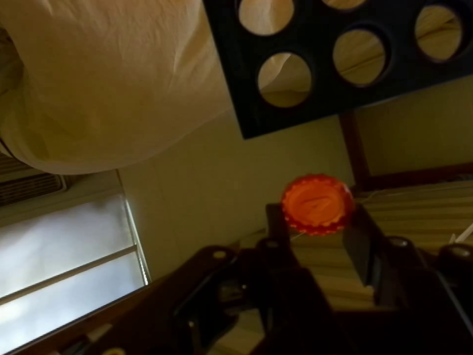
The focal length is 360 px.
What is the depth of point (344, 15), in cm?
15.1
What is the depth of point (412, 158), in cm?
182.6
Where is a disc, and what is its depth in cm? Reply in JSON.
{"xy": [317, 204], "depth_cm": 15.8}
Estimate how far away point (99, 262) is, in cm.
122.3
